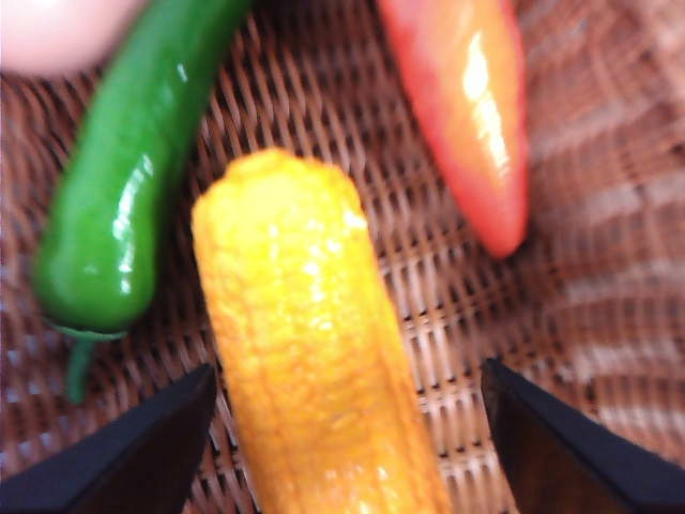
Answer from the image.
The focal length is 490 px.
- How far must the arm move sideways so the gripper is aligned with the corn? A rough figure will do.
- left: 9mm
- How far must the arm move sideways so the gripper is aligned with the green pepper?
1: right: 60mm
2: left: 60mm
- 2
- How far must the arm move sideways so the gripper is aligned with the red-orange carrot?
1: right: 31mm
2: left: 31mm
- 1
